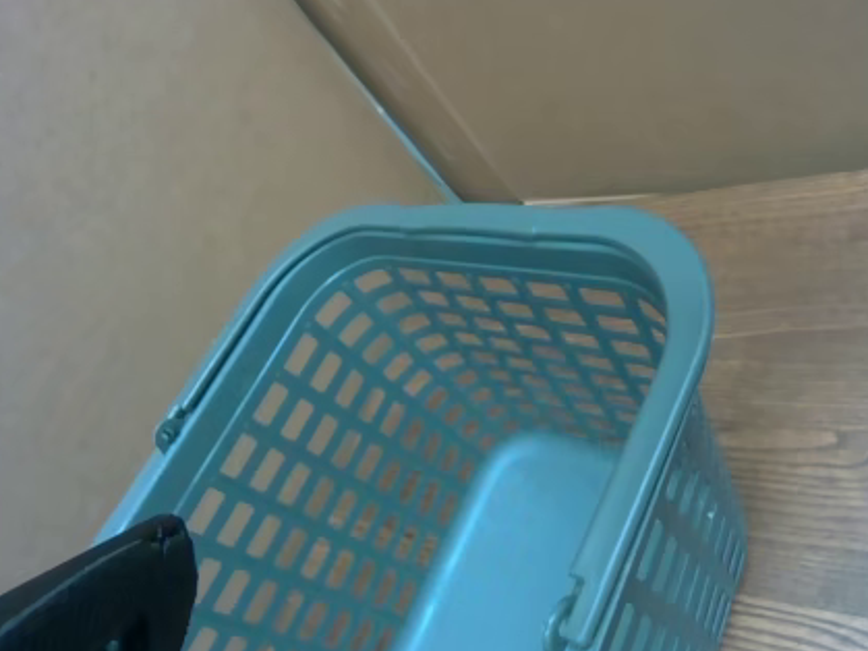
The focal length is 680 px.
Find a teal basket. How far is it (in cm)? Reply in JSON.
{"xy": [438, 469], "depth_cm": 53.7}
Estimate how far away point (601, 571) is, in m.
0.217
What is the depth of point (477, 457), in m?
0.565
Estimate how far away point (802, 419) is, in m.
0.500
